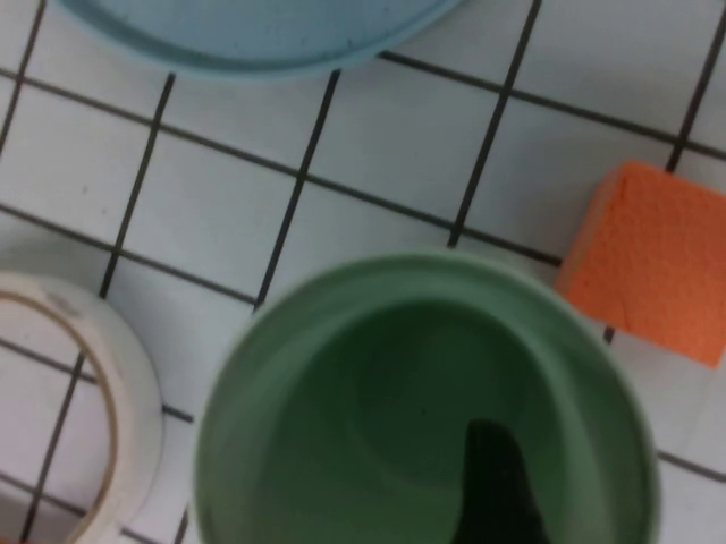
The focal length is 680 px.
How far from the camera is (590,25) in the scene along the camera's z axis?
8.05 inches

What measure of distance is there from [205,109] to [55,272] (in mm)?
75

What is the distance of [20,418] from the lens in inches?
9.02

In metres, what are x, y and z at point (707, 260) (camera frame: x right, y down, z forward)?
(0.084, -0.005, 0.165)

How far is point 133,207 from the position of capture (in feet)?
0.740

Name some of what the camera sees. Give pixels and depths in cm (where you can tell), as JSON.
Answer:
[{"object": "cup", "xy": [342, 387]}, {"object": "orange block", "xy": [658, 261], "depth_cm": 16.7}]

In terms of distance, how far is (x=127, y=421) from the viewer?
0.204 m

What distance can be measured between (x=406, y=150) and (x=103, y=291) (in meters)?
0.110

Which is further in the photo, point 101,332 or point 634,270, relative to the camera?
point 101,332

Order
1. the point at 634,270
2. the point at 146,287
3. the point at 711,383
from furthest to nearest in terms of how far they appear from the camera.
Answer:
the point at 146,287 → the point at 711,383 → the point at 634,270

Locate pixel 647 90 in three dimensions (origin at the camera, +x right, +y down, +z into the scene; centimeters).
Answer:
(8.5, -5.6, 20.2)

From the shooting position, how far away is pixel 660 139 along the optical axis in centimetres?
20.1

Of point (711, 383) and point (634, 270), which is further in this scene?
point (711, 383)

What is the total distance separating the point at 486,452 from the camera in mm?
99

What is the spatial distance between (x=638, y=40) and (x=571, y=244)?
6.3 centimetres

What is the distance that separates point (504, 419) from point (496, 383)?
11mm

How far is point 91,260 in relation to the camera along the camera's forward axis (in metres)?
0.228

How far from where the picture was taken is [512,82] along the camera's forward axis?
20.8cm
